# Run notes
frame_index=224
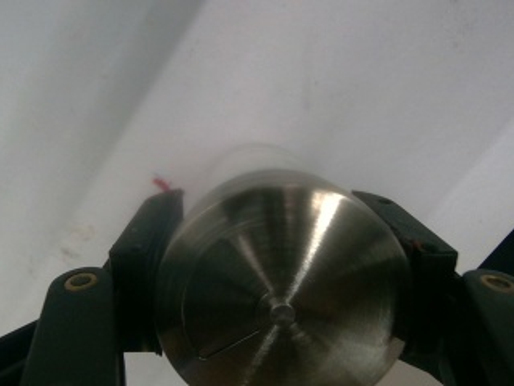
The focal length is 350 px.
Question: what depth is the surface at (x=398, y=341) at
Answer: 80 mm

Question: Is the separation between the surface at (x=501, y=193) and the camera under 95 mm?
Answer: no

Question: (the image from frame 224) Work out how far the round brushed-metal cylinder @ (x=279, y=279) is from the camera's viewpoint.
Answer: 75 mm

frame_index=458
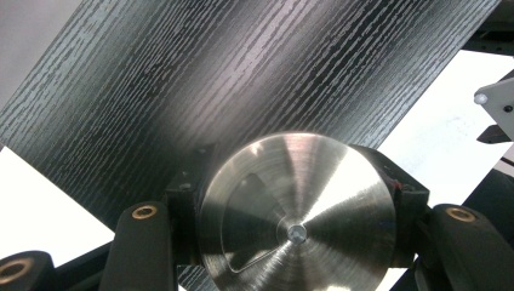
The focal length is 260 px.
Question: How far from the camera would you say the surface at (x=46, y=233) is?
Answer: 396 mm

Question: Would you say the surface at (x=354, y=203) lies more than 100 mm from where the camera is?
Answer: no

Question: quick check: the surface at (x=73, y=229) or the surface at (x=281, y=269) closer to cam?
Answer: the surface at (x=281, y=269)

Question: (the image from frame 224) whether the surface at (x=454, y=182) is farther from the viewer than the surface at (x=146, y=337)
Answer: yes

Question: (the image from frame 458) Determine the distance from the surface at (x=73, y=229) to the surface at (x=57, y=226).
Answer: 24 mm

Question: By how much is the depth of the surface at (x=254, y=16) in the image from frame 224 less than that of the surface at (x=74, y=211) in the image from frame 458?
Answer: 223 mm

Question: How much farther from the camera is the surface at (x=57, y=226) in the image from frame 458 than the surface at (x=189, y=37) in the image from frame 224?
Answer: 224 mm

